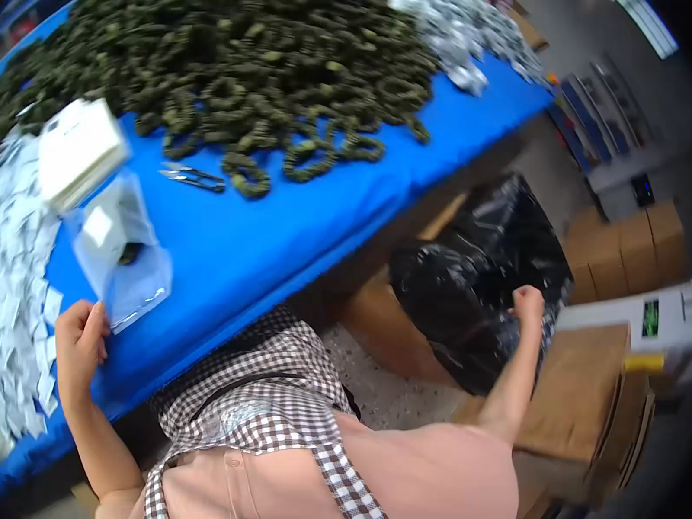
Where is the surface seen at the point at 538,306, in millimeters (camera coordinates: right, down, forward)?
(371, 90, 410)

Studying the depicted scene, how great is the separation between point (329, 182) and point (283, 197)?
70 millimetres

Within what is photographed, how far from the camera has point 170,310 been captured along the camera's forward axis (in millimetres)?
260

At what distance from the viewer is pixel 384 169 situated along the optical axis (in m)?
0.394

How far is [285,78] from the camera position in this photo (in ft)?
1.043

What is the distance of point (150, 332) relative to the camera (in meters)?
0.243

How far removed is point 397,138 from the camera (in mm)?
413

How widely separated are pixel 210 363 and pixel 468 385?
60.5 cm

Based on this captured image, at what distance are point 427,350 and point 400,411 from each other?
750 millimetres

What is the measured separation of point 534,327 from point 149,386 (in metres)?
0.613

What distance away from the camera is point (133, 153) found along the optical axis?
265 mm

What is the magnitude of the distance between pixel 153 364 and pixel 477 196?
0.783m

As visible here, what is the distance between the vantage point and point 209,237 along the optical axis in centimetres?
28.1

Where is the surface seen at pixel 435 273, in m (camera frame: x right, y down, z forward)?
(0.158, 0.024, 0.451)

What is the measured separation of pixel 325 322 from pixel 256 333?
715 millimetres

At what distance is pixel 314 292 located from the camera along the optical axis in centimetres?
116.9

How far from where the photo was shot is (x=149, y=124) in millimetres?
253

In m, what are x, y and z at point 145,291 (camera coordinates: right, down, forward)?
(-0.237, 0.039, 0.250)
